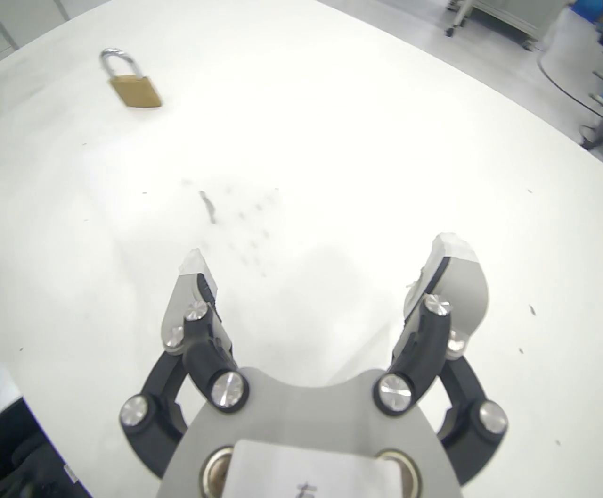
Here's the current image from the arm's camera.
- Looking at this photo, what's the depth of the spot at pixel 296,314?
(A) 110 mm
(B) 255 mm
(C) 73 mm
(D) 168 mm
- (D)
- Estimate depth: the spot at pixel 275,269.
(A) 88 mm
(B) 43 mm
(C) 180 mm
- (C)
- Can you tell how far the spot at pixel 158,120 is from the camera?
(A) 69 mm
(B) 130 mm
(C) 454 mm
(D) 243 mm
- (D)
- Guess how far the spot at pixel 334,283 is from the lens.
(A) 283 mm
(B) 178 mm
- (B)
